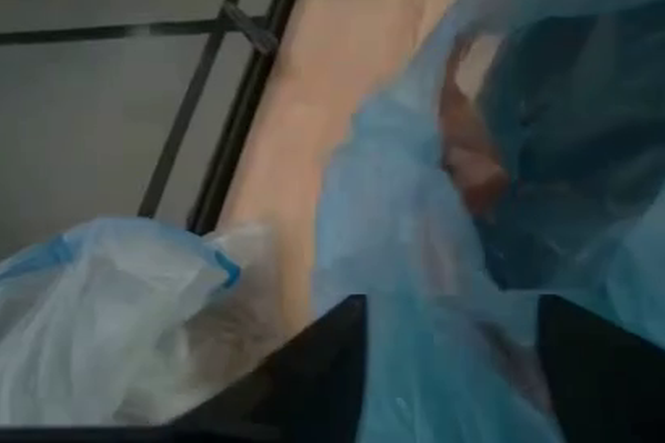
Q: In gripper-forward terms, how far away is the grey-white bag at x=86, y=320 from the tips, in m? Leave out the unit.
A: 0.223
Q: How far left/right must the TCP travel to sit in line with the grey-white bag at x=86, y=320, in m? Leave out the unit. Count left as positive.
A: 0.239
